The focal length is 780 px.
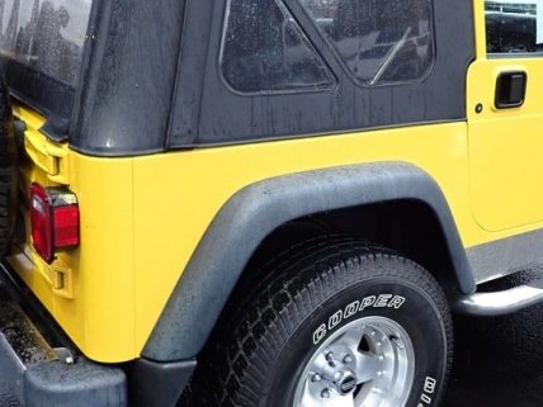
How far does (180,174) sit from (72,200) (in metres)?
0.29

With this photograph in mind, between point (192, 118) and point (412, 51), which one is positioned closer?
point (192, 118)

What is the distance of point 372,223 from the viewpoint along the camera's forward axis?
285cm

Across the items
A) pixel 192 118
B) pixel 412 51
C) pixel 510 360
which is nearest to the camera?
pixel 192 118

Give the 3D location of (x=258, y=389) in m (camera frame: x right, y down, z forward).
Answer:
(-0.04, 0.54, 2.28)

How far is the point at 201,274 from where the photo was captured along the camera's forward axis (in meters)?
2.17

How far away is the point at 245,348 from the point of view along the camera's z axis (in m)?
2.28

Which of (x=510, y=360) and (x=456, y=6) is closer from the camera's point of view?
(x=456, y=6)

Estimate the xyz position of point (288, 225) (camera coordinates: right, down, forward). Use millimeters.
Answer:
(60, 72, 2656)

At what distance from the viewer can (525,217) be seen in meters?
2.94

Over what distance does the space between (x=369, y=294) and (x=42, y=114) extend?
1132 mm

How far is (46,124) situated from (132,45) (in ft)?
1.30

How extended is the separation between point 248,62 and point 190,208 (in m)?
0.45

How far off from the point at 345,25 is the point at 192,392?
1.24 m

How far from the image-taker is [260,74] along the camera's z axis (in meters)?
2.24

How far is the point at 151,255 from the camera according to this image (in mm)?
2119

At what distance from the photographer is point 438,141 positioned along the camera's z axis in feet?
8.44

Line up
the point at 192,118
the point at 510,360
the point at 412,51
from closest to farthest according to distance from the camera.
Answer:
the point at 192,118 < the point at 412,51 < the point at 510,360

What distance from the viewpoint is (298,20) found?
2.28m

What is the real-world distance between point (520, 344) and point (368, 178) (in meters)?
1.79

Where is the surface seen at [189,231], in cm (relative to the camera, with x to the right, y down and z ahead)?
(-22, 8, 216)

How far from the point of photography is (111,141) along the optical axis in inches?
79.4
